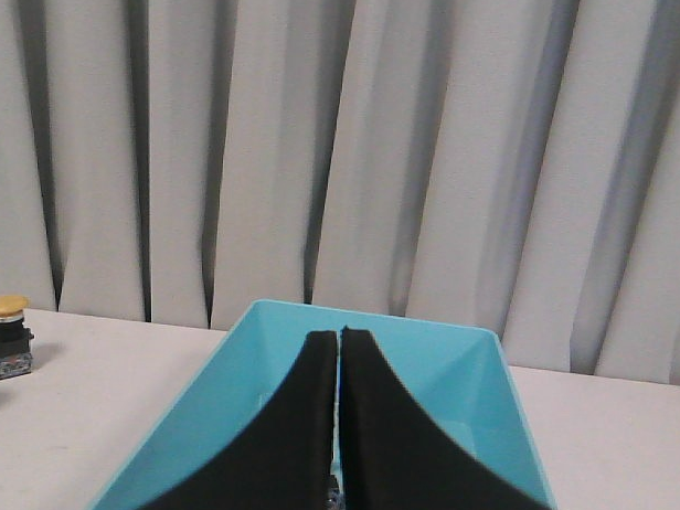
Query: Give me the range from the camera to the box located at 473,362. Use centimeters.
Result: ~53.6 centimeters
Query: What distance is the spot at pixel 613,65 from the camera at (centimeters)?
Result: ~55.5 centimeters
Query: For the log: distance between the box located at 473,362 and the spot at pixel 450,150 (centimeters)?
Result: ~22.9 centimeters
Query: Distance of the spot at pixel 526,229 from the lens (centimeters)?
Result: ~63.4 centimeters
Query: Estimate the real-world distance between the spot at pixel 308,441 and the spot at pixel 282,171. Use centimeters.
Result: ~56.3 centimeters
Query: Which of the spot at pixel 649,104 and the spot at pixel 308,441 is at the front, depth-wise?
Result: the spot at pixel 308,441
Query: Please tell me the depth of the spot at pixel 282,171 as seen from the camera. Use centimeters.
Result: ~61.9 centimeters
